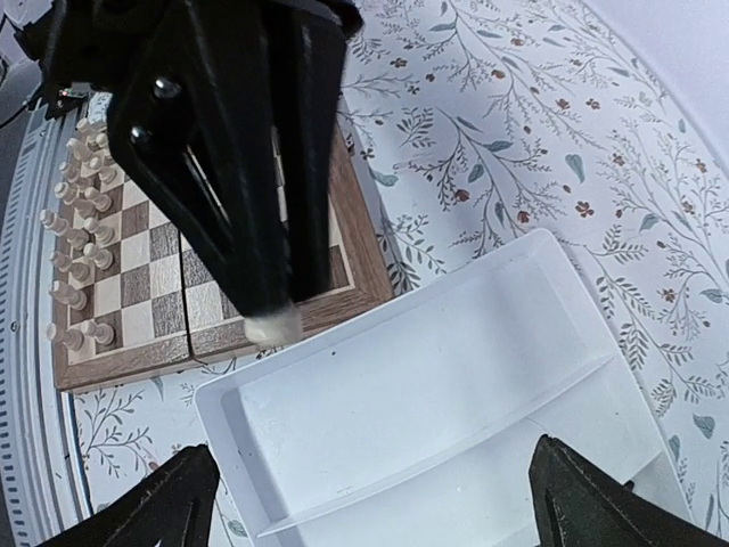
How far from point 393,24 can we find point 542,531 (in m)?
0.48

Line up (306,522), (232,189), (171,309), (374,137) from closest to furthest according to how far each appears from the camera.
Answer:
(232,189), (306,522), (171,309), (374,137)

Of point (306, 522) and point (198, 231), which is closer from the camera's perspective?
point (198, 231)

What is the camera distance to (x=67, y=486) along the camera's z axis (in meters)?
0.23

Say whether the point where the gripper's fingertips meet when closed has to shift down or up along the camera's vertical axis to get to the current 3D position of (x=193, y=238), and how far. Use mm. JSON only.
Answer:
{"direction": "up", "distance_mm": 61}

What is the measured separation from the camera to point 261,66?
7.9cm

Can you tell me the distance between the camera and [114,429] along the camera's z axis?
249 mm

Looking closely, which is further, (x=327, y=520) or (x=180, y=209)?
(x=327, y=520)

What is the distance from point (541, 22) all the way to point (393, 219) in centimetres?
35.8

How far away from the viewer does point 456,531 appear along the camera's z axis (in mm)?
213

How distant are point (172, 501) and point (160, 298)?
21.6cm

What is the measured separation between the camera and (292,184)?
0.319 feet

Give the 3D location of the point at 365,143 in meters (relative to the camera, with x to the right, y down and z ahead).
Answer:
(-0.001, -0.112, 0.328)

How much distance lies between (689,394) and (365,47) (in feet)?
1.52

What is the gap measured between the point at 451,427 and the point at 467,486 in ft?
0.14

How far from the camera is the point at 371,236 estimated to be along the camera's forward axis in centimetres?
26.8

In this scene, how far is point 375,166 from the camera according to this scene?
0.32 metres

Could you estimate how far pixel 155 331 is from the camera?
25.0 cm

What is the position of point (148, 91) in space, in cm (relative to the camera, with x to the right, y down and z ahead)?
(-5.8, -4.7, 8.4)

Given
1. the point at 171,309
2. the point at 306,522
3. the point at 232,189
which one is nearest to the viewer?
the point at 232,189

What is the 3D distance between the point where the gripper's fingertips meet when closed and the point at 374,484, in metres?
0.16

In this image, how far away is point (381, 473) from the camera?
0.761 ft

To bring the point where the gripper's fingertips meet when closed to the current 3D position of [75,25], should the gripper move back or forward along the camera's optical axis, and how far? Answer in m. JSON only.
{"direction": "back", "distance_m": 0.023}

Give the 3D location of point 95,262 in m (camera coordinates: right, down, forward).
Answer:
(-0.221, -0.007, 0.263)

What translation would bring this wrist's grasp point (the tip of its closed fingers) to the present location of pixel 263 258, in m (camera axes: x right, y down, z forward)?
(-0.025, -0.055, -0.006)

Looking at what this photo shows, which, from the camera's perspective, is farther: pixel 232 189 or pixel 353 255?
pixel 353 255

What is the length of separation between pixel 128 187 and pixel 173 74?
281mm
